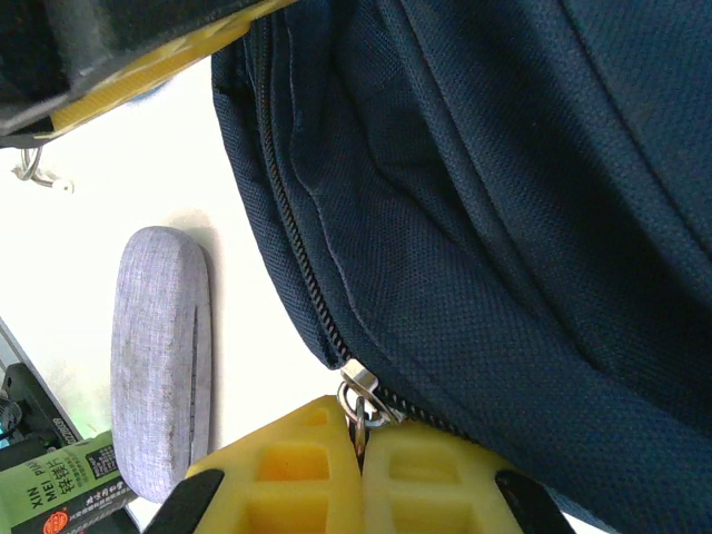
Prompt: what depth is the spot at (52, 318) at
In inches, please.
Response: 14.0

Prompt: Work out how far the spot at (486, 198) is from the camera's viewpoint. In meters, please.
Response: 0.089

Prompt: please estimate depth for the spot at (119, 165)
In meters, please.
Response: 0.296

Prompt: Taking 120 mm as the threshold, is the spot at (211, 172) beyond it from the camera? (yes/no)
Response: Yes.

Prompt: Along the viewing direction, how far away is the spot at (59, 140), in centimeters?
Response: 33.3

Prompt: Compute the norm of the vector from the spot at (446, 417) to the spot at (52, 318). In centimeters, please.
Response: 38.5

